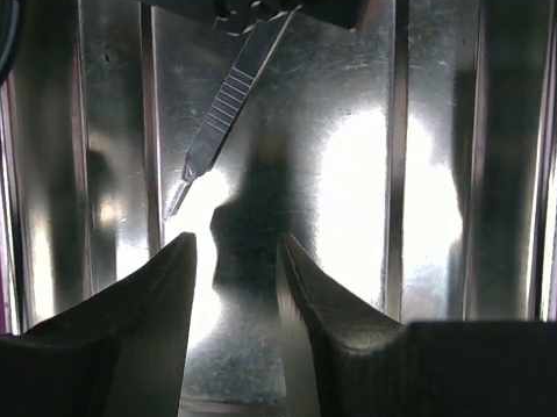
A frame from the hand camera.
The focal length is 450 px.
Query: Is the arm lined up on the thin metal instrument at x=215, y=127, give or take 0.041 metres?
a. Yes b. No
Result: a
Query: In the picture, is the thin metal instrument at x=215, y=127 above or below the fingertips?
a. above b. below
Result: a
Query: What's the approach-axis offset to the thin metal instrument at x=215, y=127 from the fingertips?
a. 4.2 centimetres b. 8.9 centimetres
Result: a
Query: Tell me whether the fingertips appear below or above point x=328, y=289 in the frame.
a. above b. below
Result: a
